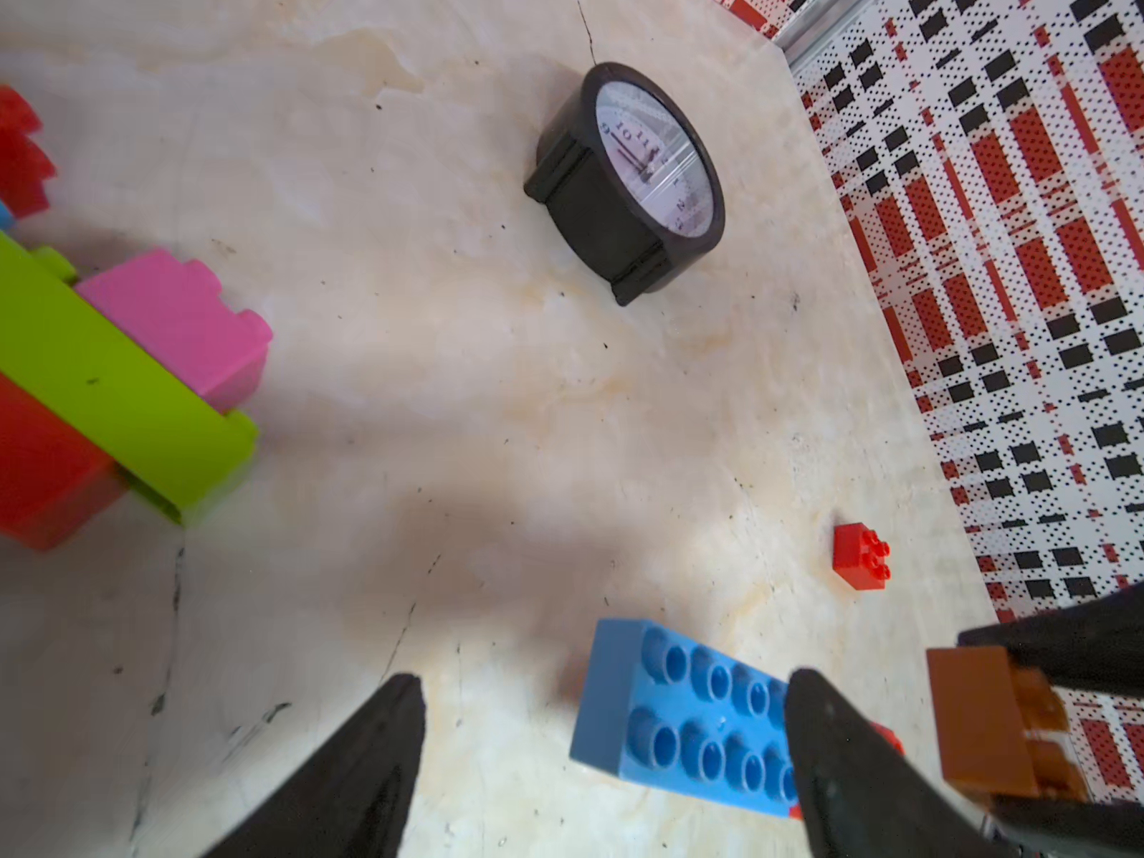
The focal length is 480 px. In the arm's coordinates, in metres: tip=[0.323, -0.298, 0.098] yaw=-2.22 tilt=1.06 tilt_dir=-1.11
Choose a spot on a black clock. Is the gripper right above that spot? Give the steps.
Black clock: pixel (635, 232)
Where the gripper would land: (437, 683)
Gap right in the image ≈ 0.057 m
Gap up in the image ≈ 0.183 m
Image right, in the arm's axes = (cos(yaw), sin(yaw)) = (cos(-2.22), sin(-2.22)) = (-0.605, -0.797)
Image up, in the arm's axes = (-sin(yaw), cos(yaw)) = (0.797, -0.605)
Move = gap right × image right + gap up × image up = 0.057 × (-0.605, -0.797) + 0.183 × (0.797, -0.605) = (0.111, -0.156) m
New position = tip + move = (0.323, -0.298) + (0.111, -0.156) = (0.434, -0.454) m
Length of the move = √(0.111² + (-0.156)²) = 0.191 m
Lined up (within 0.02 m)? 0.191 ≥ 0.02, so no
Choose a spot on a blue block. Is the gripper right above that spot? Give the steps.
Blue block: pixel (683, 716)
Where the gripper would land: (437, 683)
Gap right in the image ≈ 0.033 m
Gap up in the image ≈ -0.006 m
Image right, in the arm's axes = (cos(yaw), sin(yaw)) = (cos(-2.22), sin(-2.22)) = (-0.605, -0.797)
Image up, in the arm's axes = (-sin(yaw), cos(yaw)) = (0.797, -0.605)
Move = gap right × image right + gap up × image up = 0.033 × (-0.605, -0.797) + (-0.006) × (0.797, -0.605) = (-0.025, -0.023) m
New position = tip + move = (0.323, -0.298) + (-0.025, -0.023) = (0.298, -0.321) m
Length of the move = √((-0.025)² + (-0.023)²) = 0.034 m
Lined up (within 0.02 m)? 0.034 ≥ 0.02, so no
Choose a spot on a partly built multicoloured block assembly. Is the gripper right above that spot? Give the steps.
Partly built multicoloured block assembly: pixel (72, 393)
Where the gripper would land: (437, 683)
Gap right in the image ≈ -0.098 m
Gap up in the image ≈ 0.053 m
Image right, in the arm's axes = (cos(yaw), sin(yaw)) = (cos(-2.22), sin(-2.22)) = (-0.605, -0.797)
Image up, in the arm's axes = (-sin(yaw), cos(yaw)) = (0.797, -0.605)
Move = gap right × image right + gap up × image up = -0.098 × (-0.605, -0.797) + 0.053 × (0.797, -0.605) = (0.102, 0.046) m
New position = tip + move = (0.323, -0.298) + (0.102, 0.046) = (0.425, -0.252) m
Length of the move = √(0.102² + 0.046²) = 0.112 m
Lined up (within 0.02 m)? 0.112 ≥ 0.02, so no
